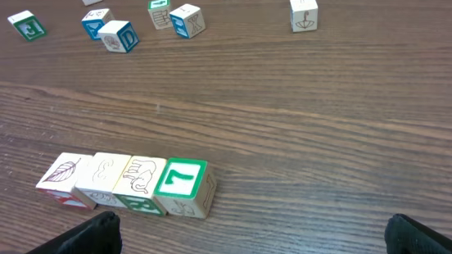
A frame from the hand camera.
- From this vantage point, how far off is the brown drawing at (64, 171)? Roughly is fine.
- 191 millimeters
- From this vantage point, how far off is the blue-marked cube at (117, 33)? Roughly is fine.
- 328 millimeters
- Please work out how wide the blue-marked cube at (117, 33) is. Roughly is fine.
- 41 millimeters
